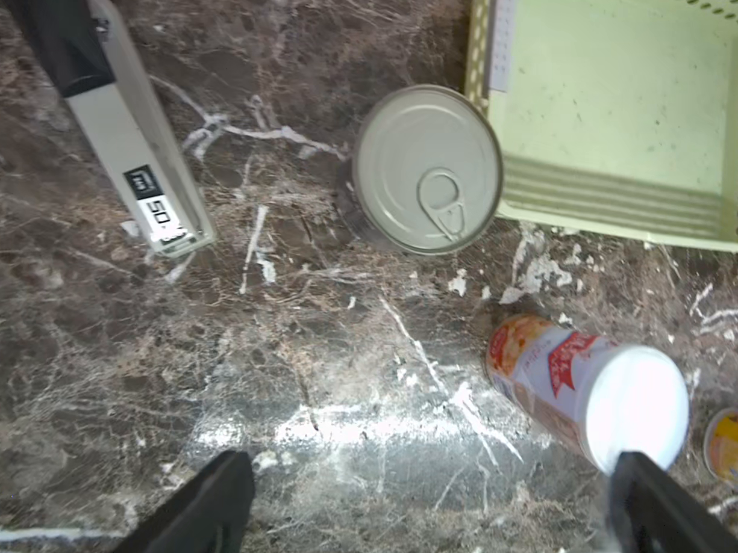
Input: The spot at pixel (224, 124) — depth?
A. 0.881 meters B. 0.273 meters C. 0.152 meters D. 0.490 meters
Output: B
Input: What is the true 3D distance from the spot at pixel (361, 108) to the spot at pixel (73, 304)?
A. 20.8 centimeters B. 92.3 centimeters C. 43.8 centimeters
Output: A
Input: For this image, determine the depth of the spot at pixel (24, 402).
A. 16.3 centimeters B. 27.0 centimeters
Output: B
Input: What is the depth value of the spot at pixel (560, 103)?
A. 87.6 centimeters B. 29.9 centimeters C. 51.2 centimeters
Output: B
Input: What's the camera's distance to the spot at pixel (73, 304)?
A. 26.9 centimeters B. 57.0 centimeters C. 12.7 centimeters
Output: A
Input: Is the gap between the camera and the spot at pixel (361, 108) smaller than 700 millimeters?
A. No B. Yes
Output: B
